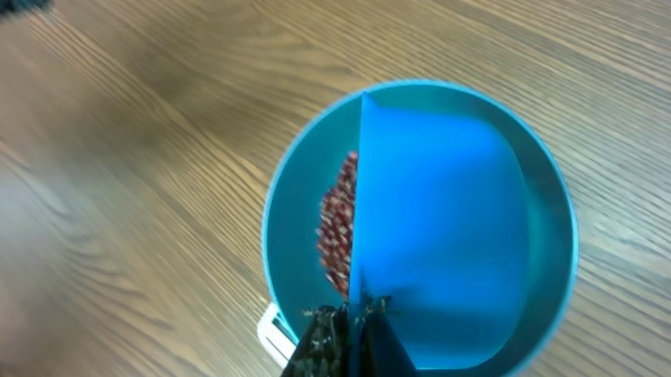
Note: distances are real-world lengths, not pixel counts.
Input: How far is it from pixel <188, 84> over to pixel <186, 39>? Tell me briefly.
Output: Approximately 49 mm.
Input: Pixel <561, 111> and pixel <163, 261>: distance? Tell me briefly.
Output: About 366 mm apart.
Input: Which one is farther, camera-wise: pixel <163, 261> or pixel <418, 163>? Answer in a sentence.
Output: It would be pixel <163, 261>.
